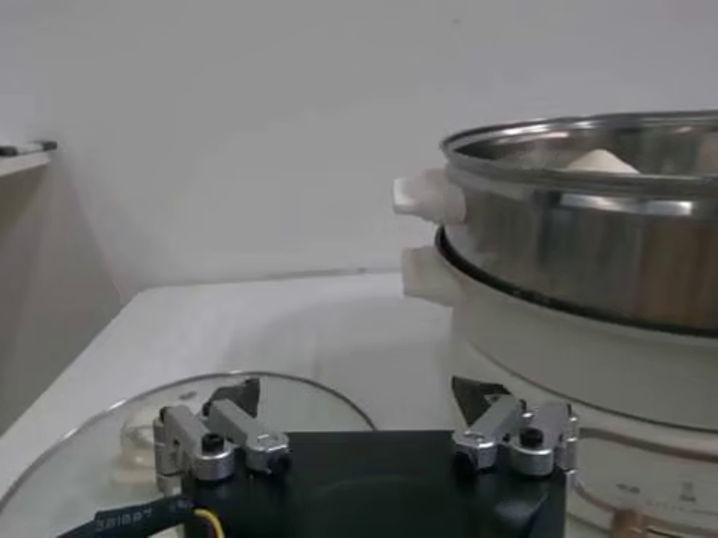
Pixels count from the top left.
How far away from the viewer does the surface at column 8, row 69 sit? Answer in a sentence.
In camera coordinates, the surface at column 8, row 69 has a depth of 593 mm.

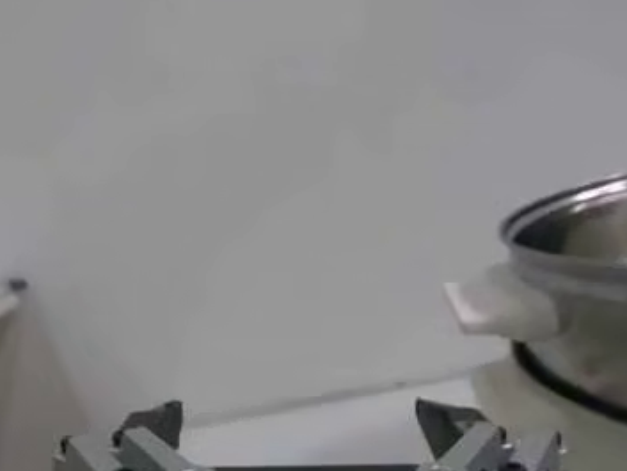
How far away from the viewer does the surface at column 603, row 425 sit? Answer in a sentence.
In camera coordinates, the surface at column 603, row 425 has a depth of 266 mm.

